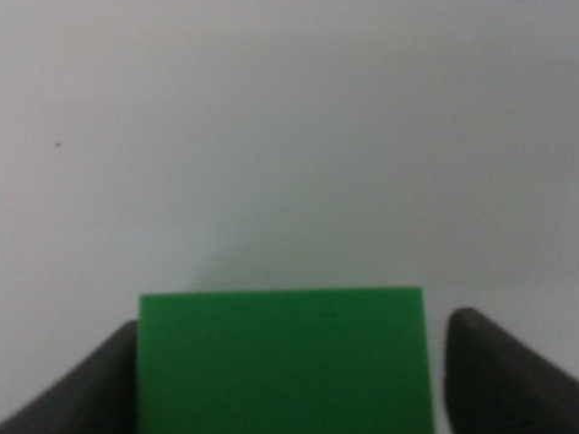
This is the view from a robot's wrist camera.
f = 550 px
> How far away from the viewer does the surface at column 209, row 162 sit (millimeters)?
about 167 mm
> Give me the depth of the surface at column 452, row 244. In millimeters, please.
about 166 mm
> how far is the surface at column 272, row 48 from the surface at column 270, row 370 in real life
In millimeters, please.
about 113 mm
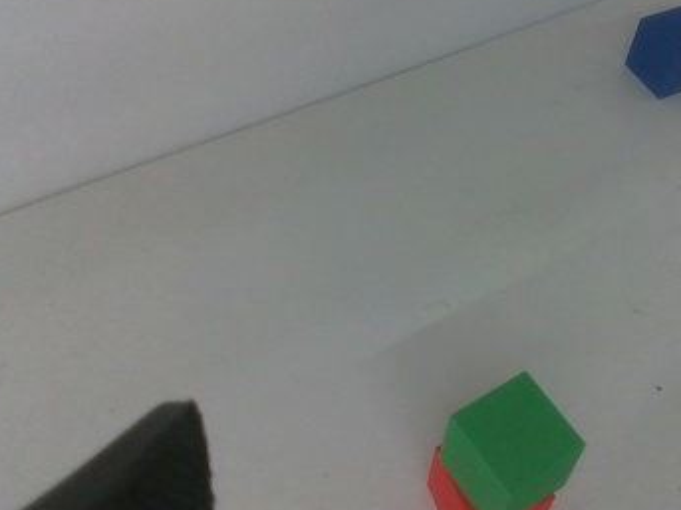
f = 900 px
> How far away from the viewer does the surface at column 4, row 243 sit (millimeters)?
about 669 mm
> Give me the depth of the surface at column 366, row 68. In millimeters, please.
about 735 mm
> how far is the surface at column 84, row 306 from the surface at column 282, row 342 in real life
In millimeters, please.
about 135 mm
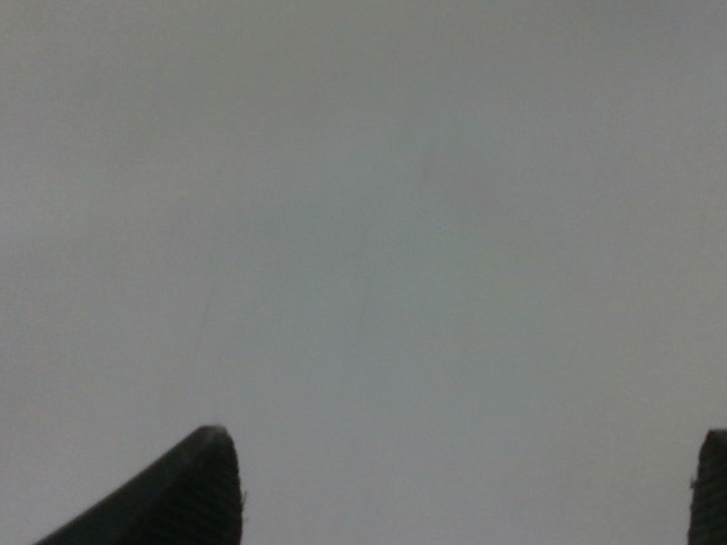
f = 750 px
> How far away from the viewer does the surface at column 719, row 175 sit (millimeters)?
about 269 mm
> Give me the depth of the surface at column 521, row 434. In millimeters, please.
about 278 mm
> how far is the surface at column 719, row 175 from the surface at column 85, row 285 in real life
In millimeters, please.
about 250 mm
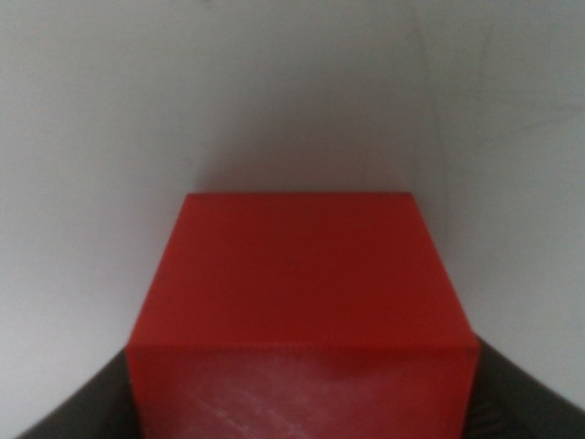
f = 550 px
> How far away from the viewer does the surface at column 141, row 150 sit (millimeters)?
about 119 mm
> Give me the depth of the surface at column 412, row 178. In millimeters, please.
about 121 mm
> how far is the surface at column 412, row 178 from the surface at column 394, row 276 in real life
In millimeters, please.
about 35 mm
